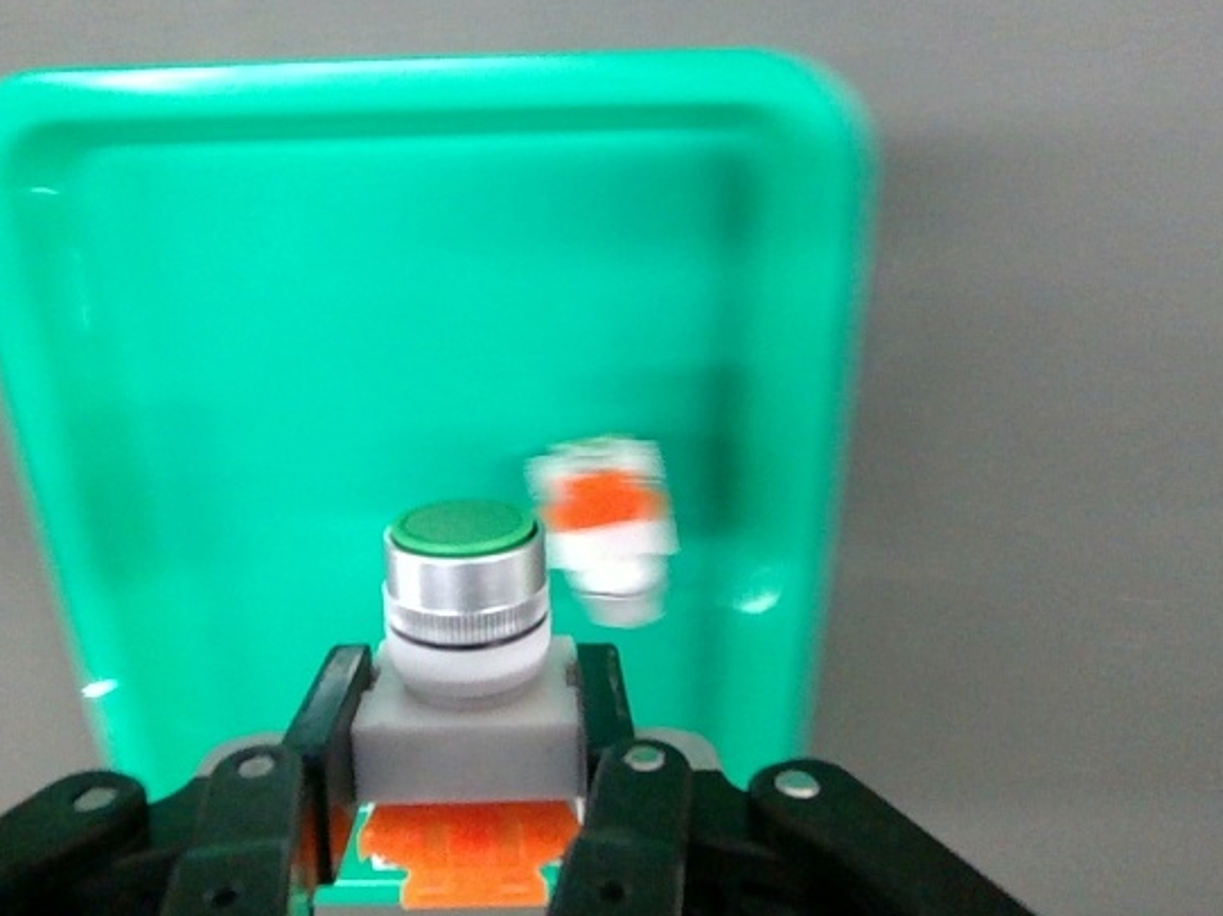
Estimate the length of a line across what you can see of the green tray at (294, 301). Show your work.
True size ≈ 26.2 cm
Edges: (16, 433), (844, 410)
Size in the image = √((844 − 16)² + (433 − 410)²) = 828 px
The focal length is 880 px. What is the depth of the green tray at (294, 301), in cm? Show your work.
Depth = focal length × true size ÷ size in the image = 880 × 26.2 ÷ 828 = 27.8 cm
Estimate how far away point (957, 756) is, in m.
0.366
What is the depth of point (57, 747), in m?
0.371
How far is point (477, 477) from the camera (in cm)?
31.6
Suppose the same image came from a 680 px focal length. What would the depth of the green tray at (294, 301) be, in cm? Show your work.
Depth = focal length × true size ÷ size in the image = 680 × 26.2 ÷ 828 = 21.5 cm
